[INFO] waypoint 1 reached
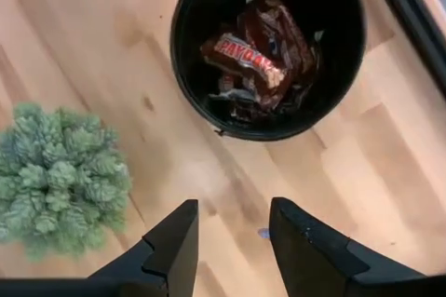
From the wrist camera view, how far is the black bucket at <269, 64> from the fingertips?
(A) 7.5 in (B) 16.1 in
A
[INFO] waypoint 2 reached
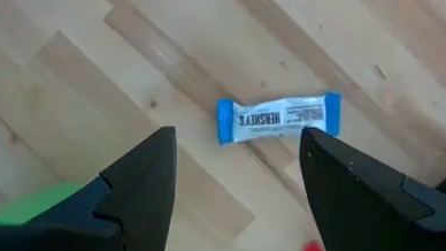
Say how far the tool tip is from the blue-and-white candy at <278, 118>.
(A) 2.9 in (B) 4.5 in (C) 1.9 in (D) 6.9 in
D
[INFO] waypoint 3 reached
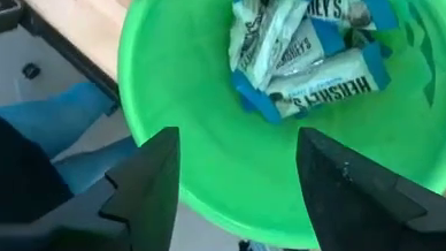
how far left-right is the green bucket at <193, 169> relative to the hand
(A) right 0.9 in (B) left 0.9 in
B
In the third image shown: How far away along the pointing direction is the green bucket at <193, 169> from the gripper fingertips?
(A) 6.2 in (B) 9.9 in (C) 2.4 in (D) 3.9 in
D
